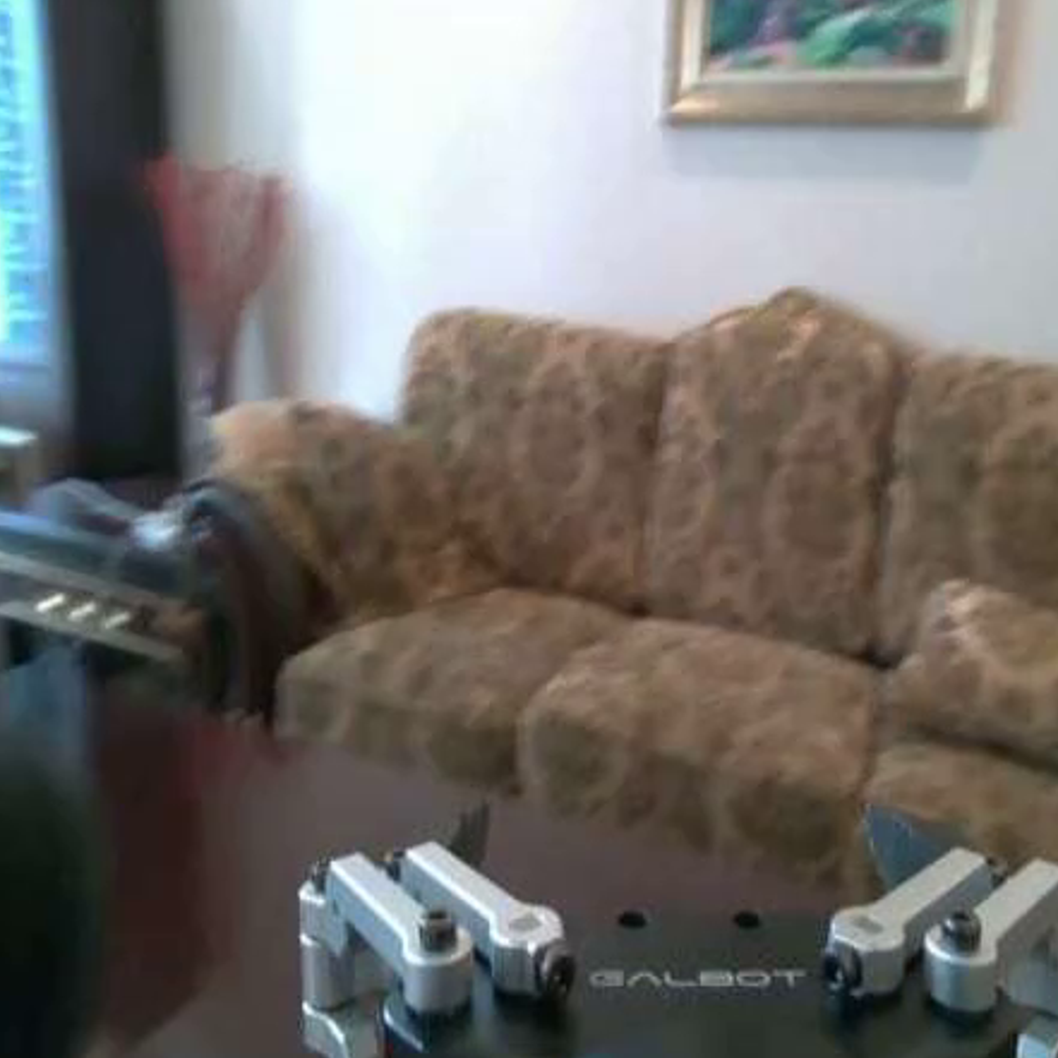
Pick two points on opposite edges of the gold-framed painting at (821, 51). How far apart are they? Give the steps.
Actual size ≈ 80.8 cm
Edge pixels: (670, 51), (999, 51)
Size in pixels = 999 - 670 = 329 px
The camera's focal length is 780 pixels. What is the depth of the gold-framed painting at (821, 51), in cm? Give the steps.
Depth = focal length · actual size / size in pixels = 780 · 80.8 / 329 = 191.6 cm
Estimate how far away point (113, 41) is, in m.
2.47
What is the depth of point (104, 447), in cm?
258.6
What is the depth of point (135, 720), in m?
1.07
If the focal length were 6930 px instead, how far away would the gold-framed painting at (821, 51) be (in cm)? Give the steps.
Depth = focal length · actual size / size in pixels = 6930 · 80.8 / 329 = 1702.0 cm
